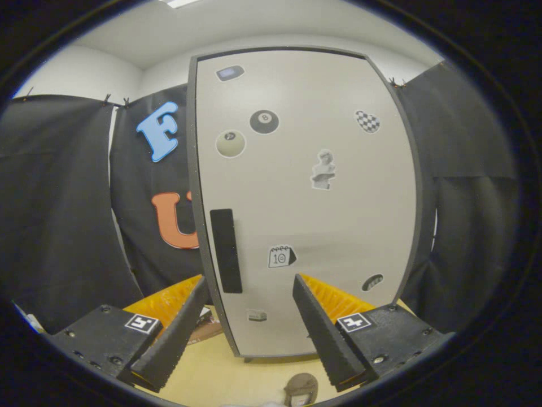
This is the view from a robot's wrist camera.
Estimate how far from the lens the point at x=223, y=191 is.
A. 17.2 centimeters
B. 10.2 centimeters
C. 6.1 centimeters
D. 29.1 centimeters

D. 29.1 centimeters

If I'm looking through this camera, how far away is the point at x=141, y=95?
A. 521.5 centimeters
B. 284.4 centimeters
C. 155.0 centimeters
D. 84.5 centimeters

D. 84.5 centimeters

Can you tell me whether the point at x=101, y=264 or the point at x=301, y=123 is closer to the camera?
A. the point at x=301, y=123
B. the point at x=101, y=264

A. the point at x=301, y=123

